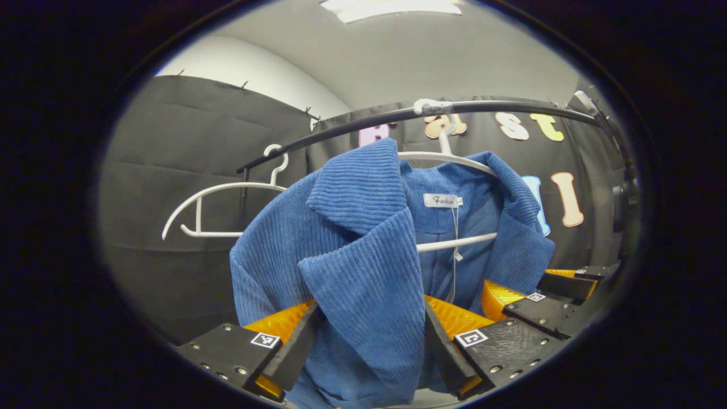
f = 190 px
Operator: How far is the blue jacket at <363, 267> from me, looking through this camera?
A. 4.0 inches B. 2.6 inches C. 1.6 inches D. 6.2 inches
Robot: A
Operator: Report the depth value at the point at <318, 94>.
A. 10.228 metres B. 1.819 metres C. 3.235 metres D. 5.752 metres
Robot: B
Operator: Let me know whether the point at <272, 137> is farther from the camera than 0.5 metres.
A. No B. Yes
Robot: B
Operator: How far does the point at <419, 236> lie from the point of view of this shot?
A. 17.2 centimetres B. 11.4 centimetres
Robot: A
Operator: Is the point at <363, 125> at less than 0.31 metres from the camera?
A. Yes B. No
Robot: A
